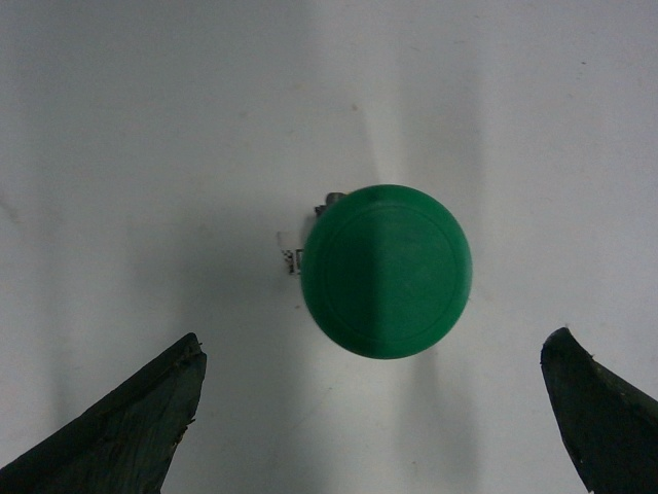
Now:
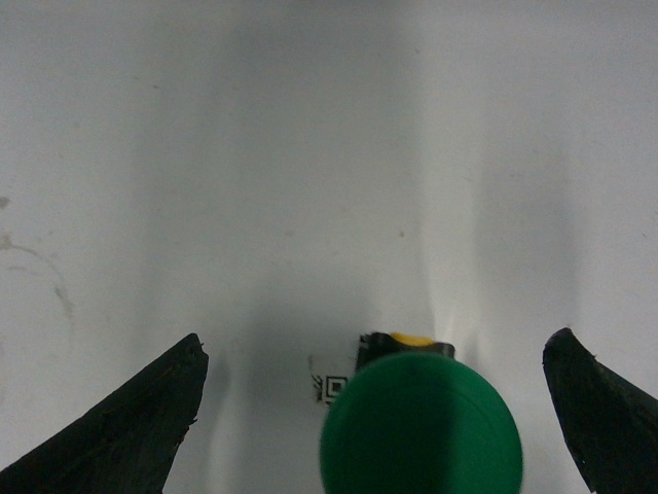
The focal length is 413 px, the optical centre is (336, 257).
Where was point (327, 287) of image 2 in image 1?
[287, 166]
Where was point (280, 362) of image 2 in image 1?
[250, 242]
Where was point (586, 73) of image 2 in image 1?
out of view
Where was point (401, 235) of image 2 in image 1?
[354, 108]
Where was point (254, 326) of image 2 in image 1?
[219, 211]
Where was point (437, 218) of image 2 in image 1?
[387, 90]
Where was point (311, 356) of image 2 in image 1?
[279, 233]
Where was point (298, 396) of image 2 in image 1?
[272, 271]
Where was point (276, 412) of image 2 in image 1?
[252, 287]
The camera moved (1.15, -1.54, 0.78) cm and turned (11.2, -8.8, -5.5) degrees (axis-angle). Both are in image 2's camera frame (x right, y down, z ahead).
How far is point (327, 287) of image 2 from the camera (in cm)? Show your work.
Match in image 1: (287, 166)
Lens distortion: small
Without the rotation = (287, 166) rotated by (-11.2, 8.8, 5.5) degrees = (356, 247)
Parallax in y = 247 - 287 = -40 px
Pixels from centre = 247 - 257 = -10 px
Depth = (focal length * move down - pixels from centre * move ahead) / parallax = (413 * (-1.54) - (-10) * 0.78) / (-40) = (-636.02 - (-7.8)) / (-40) = -628.22 / (-40) = 15.7 cm
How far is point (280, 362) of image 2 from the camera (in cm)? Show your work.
Match in image 1: (250, 242)
Lens distortion: small
Without the rotation = (250, 242) rotated by (-11.2, 8.8, 5.5) degrees = (312, 318)
Parallax in y = 318 - 362 = -44 px
Pixels from centre = 318 - 257 = 61 px
Depth = (focal length * move down - pixels from centre * move ahead) / parallax = (413 * (-1.54) - 61 * 0.78) / (-44) = (-636.02 - 47.58) / (-44) = -683.6 / (-44) = 15.5 cm
